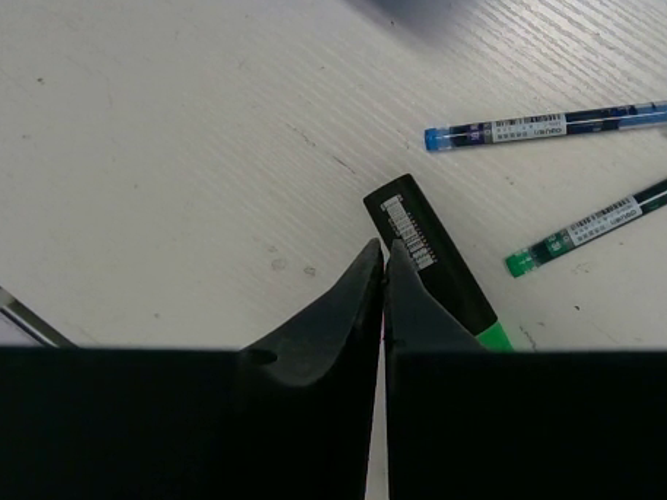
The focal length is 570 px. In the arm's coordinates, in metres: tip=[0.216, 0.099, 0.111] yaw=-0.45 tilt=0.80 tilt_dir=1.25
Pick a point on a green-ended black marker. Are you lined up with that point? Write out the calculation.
Green-ended black marker: at (403, 216)
Where the gripper would land if it went straight down: (424, 209)
Offset right in the image ~ -0.009 m
Offset up in the image ~ -0.003 m
Image right, in the arm's axes = (cos(yaw), sin(yaw)) = (cos(-0.45), sin(-0.45)) = (0.900, -0.435)
Image up, in the arm's axes = (-sin(yaw), cos(yaw)) = (0.435, 0.900)
Move = offset right * image right + offset up * image up = -0.009 * (0.900, -0.435) + (-0.003) * (0.435, 0.900) = (-0.009, 0.001) m
Target = tip + move = (0.216, 0.099) + (-0.009, 0.001) = (0.207, 0.100) m
Distance to move = sqrt((-0.009)**2 + 0.001**2) = 0.009 m
Lined up (within 0.02 m)? 0.009 < 0.02, so yes
